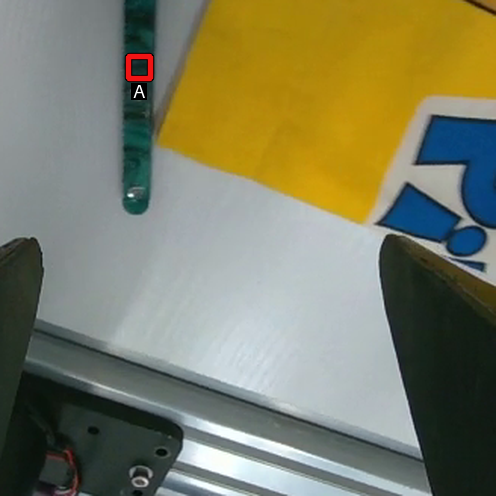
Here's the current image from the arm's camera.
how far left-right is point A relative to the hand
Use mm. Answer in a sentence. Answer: For the fingers to line up with point A, the hand should shift 27 mm to the left.
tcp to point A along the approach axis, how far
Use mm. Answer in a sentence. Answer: In the gripper's forward direction, the gap from the tips to point A measures 95 mm.
